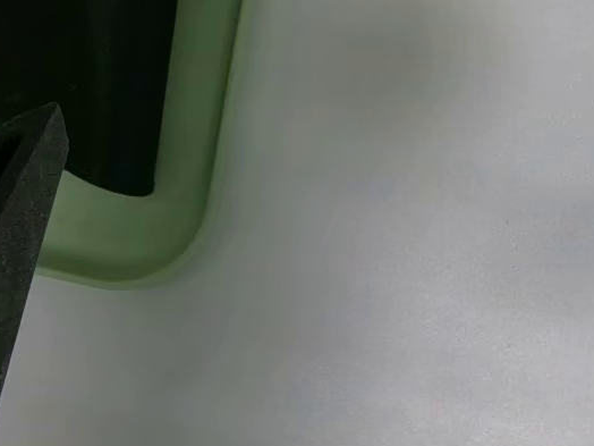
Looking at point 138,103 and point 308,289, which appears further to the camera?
point 308,289

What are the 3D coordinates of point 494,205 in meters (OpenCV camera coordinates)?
(0.064, -0.006, 0.241)

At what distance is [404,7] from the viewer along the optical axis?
9.25 inches

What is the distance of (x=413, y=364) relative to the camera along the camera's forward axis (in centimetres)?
25.0

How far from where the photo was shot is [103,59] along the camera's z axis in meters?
0.211

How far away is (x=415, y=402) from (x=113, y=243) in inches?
4.52

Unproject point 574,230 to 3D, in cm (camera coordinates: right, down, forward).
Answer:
(8.9, 0.2, 23.9)

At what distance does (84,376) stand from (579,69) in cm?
19.6

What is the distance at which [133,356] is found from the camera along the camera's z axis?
259 millimetres

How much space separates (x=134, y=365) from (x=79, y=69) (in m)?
0.106

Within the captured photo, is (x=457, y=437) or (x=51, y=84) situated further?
(x=457, y=437)

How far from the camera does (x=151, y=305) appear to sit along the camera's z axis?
0.256 m

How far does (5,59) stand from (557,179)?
0.178m

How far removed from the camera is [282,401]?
0.840 feet

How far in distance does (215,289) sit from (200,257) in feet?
0.041

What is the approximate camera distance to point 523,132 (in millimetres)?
237

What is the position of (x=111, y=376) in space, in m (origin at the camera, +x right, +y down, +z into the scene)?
(-0.065, 0.053, 0.261)

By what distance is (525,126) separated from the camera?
0.236 metres

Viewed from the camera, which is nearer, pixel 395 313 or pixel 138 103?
pixel 138 103

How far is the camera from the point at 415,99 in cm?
23.8
